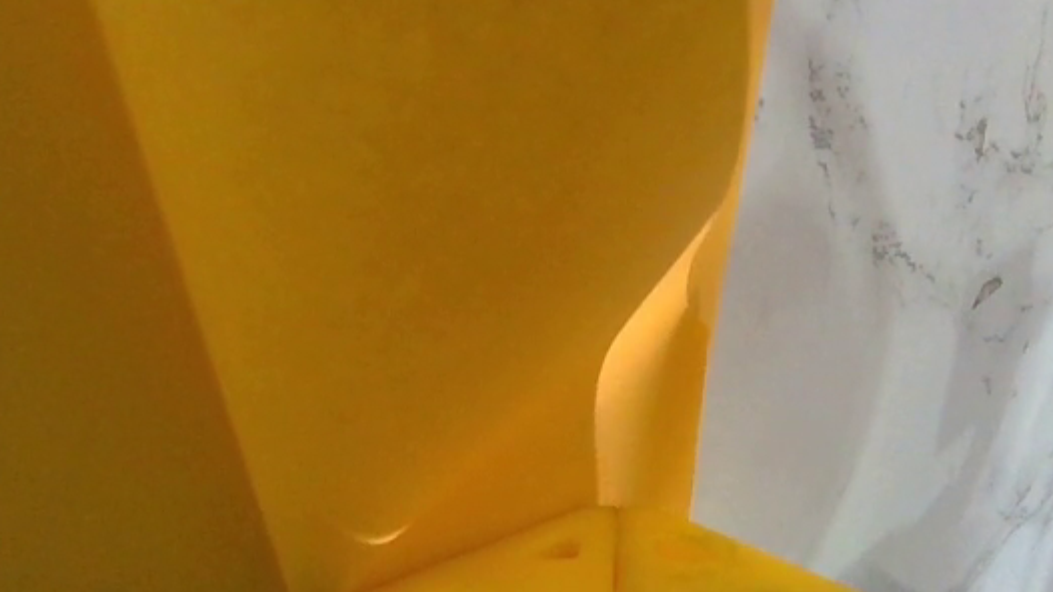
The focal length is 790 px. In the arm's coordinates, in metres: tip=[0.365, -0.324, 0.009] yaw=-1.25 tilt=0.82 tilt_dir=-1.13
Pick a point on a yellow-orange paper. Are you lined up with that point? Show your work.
Yellow-orange paper: pixel (411, 129)
Where the gripper would land if lowered straight down: (612, 546)
Error right in the picture ~ -0.022 m
Error up in the picture ~ 0.054 m
Picture right, in the arm's axes = (cos(yaw), sin(yaw)) = (cos(-1.25), sin(-1.25)) = (0.315, -0.949)
Picture up, in the arm's axes = (-sin(yaw), cos(yaw)) = (0.949, 0.315)
Move = error right * picture right + error up * picture up = -0.022 * (0.315, -0.949) + 0.054 * (0.949, 0.315) = (0.044, 0.038) m
Goal = tip + move = (0.365, -0.324) + (0.044, 0.038) = (0.409, -0.286) m
Length of the move = sqrt(0.044**2 + 0.038**2) = 0.058 m
Lined up (within 0.02 m)? 0.058 >= 0.02, so no
